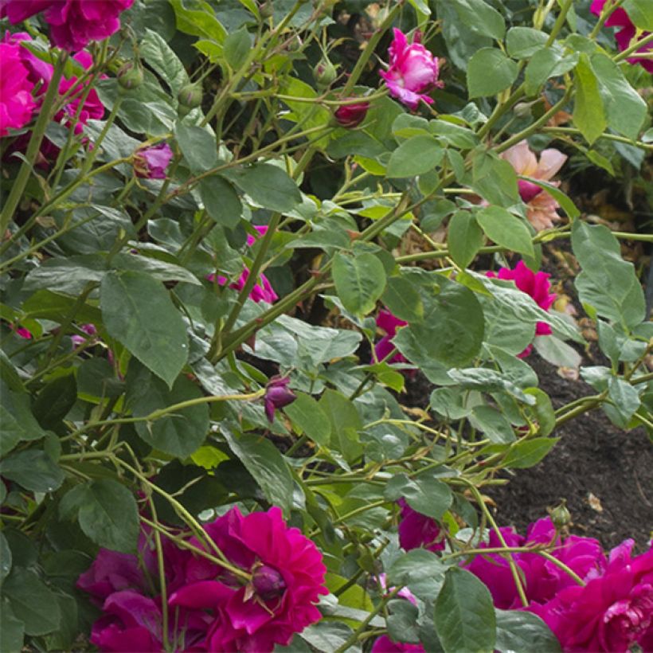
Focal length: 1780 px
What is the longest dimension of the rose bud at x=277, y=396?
2.4 cm
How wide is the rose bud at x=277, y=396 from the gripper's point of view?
1.5 cm
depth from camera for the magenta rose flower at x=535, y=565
106.3 cm
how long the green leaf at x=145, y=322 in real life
6.2 cm
